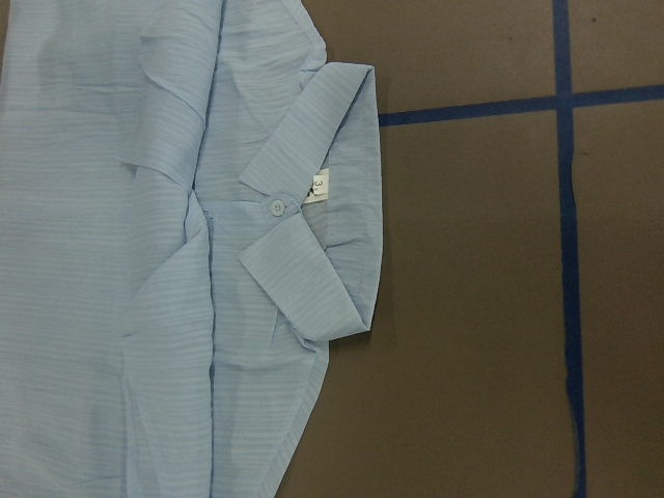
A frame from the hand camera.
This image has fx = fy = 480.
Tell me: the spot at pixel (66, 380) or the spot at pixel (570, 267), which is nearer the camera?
In the comparison between the spot at pixel (66, 380) and the spot at pixel (570, 267), the closer to the camera is the spot at pixel (570, 267).
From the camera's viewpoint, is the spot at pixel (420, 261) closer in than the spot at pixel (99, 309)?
Yes.
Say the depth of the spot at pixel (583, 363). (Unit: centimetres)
In this image, the depth of the spot at pixel (583, 363) is roughly 29.8 cm.
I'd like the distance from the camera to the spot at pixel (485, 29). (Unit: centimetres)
The spot at pixel (485, 29) is at a depth of 35.1 cm.
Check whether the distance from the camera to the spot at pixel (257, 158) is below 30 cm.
No.
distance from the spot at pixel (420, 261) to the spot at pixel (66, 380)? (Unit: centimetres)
The spot at pixel (420, 261) and the spot at pixel (66, 380) sit about 31.5 cm from each other.
